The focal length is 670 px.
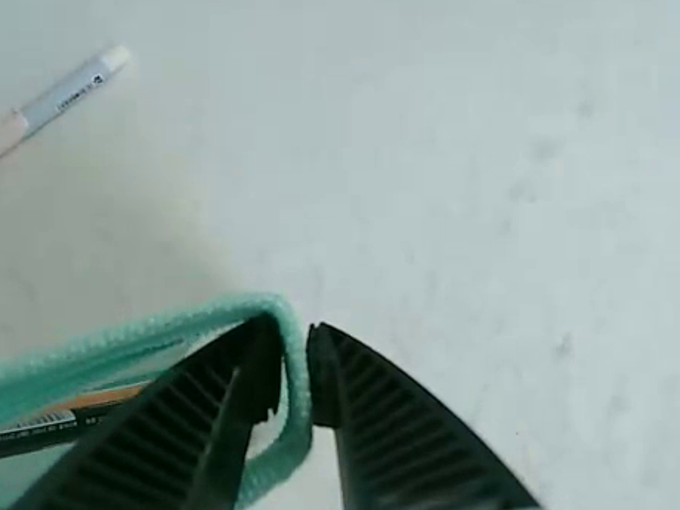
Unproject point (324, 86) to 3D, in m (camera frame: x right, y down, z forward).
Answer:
(-0.008, -0.086, 0.340)

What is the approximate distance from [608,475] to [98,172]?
0.910 feet

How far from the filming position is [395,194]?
1.084ft

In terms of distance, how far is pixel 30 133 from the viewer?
0.331 meters

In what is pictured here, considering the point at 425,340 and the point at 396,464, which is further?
the point at 425,340

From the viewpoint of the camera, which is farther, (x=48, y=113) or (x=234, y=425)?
(x=48, y=113)

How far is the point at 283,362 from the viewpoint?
0.137 metres

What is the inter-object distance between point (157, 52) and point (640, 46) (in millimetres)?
247

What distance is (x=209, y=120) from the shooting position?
1.103ft

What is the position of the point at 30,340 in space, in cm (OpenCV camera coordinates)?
(-14.6, 4.0, 31.0)

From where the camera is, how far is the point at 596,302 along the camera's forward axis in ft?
1.066

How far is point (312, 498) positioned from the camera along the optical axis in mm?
301

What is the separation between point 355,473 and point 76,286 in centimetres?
25.6

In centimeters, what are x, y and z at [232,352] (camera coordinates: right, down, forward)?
(-2.0, 1.8, 12.4)

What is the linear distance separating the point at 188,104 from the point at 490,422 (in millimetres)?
212

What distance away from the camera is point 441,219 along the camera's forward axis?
0.329 metres

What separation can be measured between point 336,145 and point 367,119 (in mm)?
21

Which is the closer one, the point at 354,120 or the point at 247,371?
the point at 247,371

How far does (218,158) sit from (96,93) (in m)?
0.072

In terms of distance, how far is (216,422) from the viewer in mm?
105

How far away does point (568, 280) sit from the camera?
0.326 meters
